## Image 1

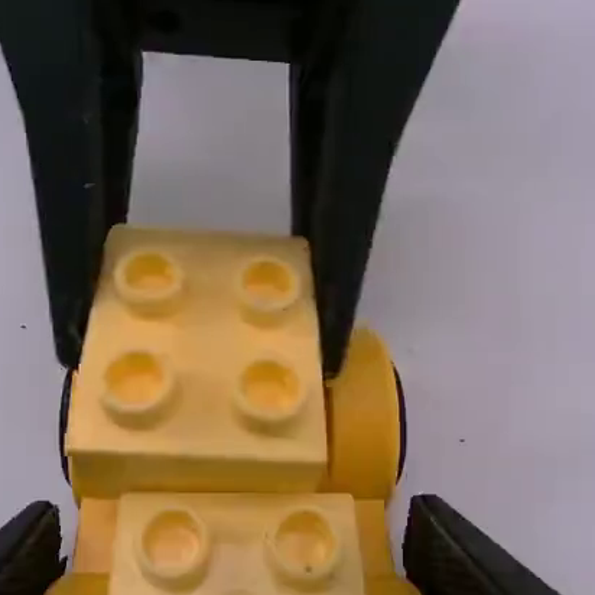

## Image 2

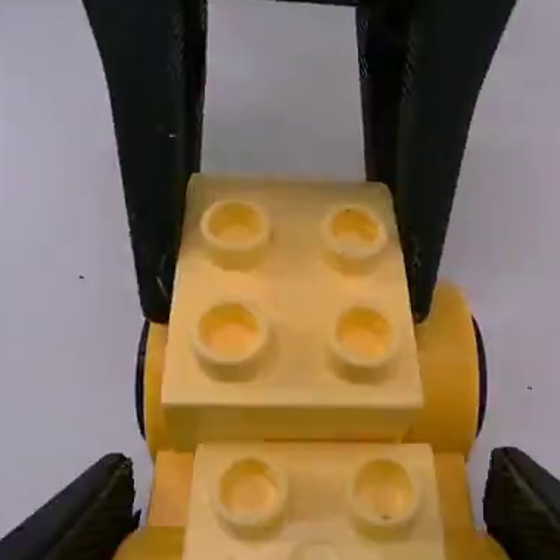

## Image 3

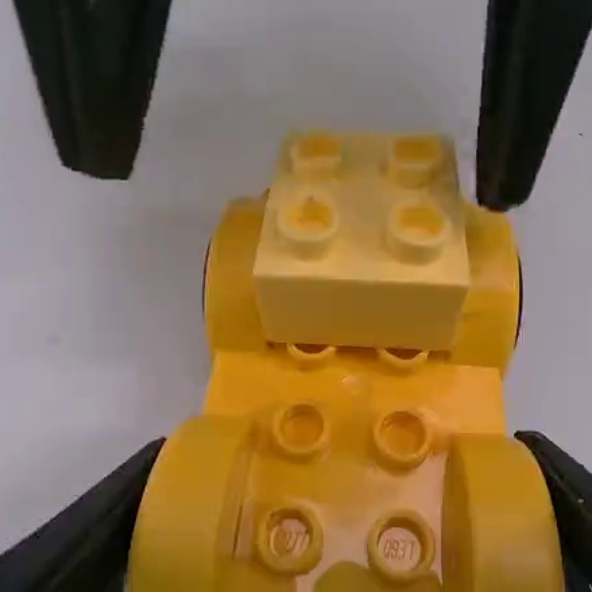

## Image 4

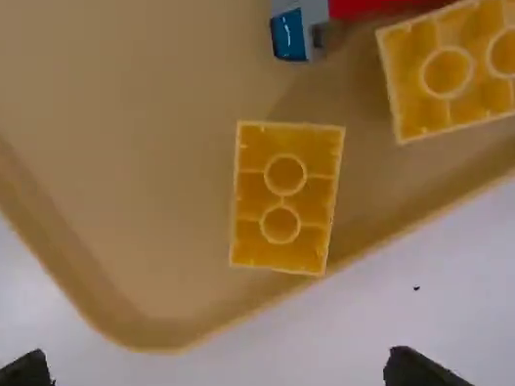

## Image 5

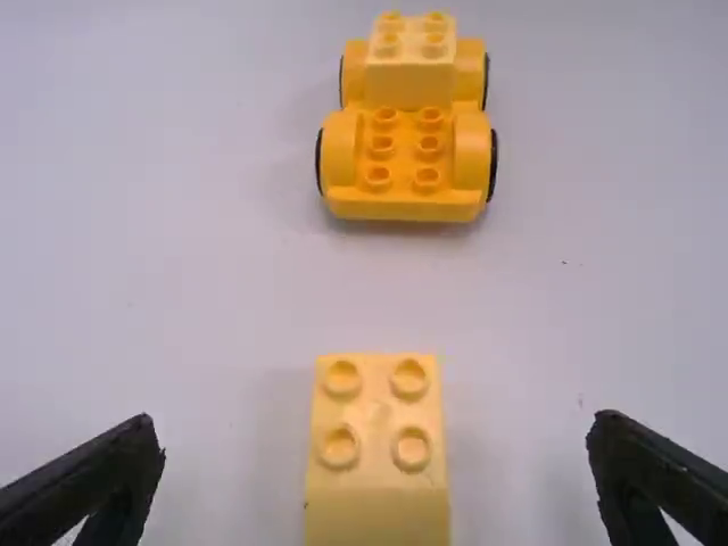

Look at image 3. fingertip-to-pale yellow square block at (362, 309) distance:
32 mm
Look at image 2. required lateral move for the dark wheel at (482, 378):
Right
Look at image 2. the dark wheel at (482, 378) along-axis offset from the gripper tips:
15 mm
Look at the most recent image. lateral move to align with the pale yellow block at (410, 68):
12 mm to the right
